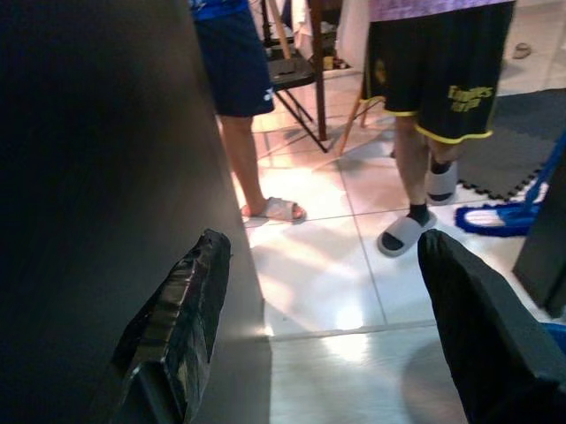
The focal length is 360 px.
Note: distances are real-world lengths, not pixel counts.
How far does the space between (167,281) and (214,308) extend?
18 mm

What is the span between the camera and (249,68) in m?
0.992

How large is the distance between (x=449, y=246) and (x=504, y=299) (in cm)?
2.2

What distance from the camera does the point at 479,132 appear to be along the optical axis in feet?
2.945

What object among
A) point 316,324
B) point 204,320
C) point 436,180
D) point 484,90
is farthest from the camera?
point 436,180

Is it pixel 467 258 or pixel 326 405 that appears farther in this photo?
pixel 326 405

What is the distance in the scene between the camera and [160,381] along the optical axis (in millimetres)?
65

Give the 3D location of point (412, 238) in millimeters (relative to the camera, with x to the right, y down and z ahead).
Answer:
(404, 87, 1185)

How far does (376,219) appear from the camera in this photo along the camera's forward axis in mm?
1334

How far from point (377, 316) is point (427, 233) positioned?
97.9cm

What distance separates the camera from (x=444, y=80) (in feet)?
2.737

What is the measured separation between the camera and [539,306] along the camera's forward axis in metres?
0.987

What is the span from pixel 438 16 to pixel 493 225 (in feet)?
2.496

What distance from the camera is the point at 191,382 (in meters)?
0.076

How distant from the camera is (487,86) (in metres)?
0.836

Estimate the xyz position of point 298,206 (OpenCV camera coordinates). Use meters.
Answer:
(0.039, -0.020, 1.370)

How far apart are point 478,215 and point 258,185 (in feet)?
2.578

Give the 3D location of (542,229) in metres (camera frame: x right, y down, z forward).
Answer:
(0.655, 0.046, 0.941)

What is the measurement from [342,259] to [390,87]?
0.549 m

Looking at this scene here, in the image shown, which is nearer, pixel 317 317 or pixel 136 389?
pixel 136 389

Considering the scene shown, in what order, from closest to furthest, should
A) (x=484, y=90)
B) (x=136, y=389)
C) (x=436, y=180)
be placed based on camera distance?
(x=136, y=389), (x=484, y=90), (x=436, y=180)

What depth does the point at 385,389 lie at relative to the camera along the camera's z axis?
0.869 metres

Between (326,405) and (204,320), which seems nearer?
(204,320)
